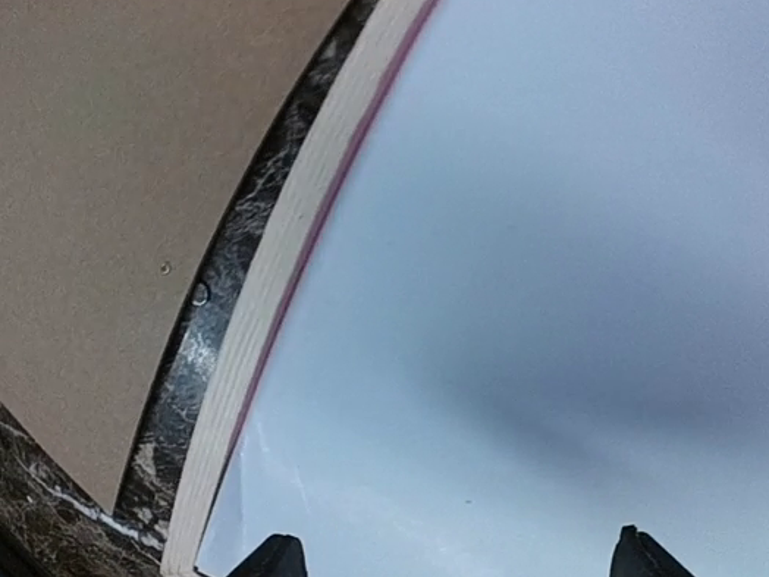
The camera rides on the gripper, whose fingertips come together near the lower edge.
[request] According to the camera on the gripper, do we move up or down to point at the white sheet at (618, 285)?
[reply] Up.
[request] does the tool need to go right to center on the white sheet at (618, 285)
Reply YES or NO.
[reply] YES.
